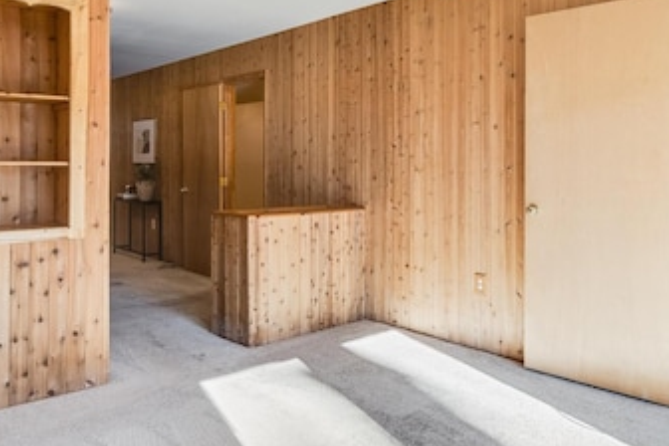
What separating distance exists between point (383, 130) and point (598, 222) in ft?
5.95

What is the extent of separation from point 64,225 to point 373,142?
2174mm

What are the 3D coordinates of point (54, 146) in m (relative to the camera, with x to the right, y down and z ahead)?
(-1.53, -0.44, 3.32)

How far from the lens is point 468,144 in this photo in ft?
12.0

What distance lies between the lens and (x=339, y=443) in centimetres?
253

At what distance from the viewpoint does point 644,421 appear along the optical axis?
8.63 feet

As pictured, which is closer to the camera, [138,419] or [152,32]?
[138,419]

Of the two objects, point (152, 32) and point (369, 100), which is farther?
point (152, 32)

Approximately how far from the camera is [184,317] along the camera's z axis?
466 centimetres

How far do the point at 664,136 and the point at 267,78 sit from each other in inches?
142

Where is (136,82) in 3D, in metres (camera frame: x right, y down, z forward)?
(-2.52, -1.83, 7.54)

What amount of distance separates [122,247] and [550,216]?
6446 mm

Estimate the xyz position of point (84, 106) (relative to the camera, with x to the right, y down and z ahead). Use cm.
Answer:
(-129, -62, 309)

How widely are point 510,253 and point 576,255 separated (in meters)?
0.51

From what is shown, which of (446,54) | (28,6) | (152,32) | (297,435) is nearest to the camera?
(297,435)

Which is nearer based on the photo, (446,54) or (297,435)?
(297,435)

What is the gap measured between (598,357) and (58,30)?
341 centimetres

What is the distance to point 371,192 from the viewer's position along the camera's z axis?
443 centimetres

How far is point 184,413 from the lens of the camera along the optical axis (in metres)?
2.89

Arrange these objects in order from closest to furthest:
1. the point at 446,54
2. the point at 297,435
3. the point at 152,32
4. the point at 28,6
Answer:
the point at 297,435, the point at 28,6, the point at 446,54, the point at 152,32

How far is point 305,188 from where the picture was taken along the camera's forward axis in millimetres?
5050

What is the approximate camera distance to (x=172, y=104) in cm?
684

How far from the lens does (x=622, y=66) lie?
2766 mm
